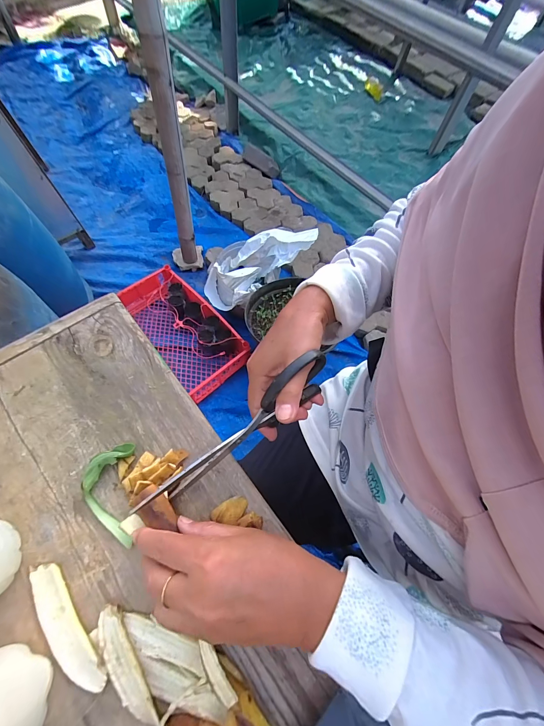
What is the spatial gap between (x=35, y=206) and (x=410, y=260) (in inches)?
55.48

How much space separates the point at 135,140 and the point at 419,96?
1.936 metres

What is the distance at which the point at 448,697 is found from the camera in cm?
16.7

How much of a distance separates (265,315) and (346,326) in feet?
2.402

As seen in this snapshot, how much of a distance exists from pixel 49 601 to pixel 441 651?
28.2cm

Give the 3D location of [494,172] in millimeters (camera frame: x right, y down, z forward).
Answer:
(133, -113, 180)

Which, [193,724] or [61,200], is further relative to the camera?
[61,200]

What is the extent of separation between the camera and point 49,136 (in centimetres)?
175.5

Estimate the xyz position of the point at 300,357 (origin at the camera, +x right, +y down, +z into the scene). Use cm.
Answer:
(2.4, -0.4, 24.7)

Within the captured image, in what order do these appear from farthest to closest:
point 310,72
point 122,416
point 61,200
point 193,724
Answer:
1. point 310,72
2. point 61,200
3. point 122,416
4. point 193,724

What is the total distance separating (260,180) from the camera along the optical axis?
1.663 m

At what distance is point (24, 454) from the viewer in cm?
27.5

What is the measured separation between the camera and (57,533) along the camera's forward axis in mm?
251

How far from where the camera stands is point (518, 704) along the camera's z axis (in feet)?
0.538

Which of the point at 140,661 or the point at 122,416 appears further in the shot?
the point at 122,416

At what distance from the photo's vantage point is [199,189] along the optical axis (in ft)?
5.336

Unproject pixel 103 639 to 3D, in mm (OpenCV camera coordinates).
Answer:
(-128, 210, 222)

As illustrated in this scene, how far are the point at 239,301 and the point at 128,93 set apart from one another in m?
2.161

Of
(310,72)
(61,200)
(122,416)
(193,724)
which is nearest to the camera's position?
(193,724)

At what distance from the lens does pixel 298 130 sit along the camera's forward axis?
180.8 cm

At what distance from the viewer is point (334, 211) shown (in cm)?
153.8

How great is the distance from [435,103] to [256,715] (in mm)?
2907

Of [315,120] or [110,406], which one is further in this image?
[315,120]
